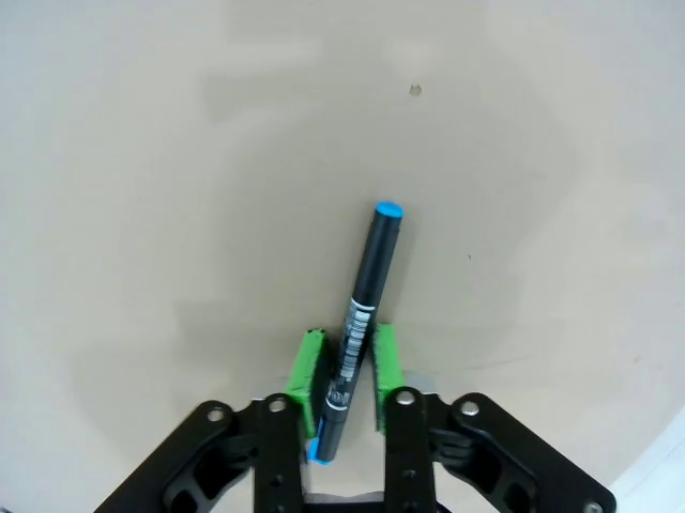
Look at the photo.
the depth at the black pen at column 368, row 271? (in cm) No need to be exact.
13
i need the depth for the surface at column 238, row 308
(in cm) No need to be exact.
14
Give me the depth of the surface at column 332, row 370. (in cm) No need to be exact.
15
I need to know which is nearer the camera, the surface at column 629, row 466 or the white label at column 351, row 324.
white label at column 351, row 324
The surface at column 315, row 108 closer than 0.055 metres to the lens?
no
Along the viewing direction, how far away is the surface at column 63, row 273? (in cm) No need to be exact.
13
